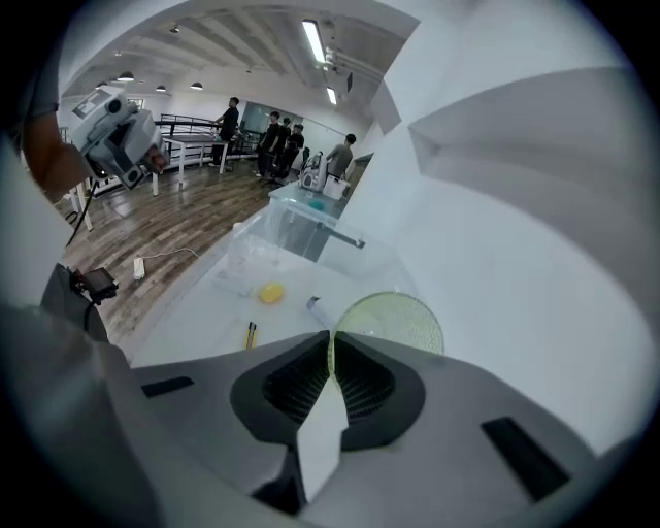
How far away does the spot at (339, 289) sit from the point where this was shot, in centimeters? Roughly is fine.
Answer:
69
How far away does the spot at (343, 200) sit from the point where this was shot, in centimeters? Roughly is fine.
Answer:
194
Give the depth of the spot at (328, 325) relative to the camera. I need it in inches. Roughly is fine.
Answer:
20
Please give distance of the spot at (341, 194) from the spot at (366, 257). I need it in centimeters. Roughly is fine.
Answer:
156
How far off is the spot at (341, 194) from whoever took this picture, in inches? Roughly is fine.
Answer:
74
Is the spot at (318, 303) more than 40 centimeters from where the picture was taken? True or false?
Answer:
true
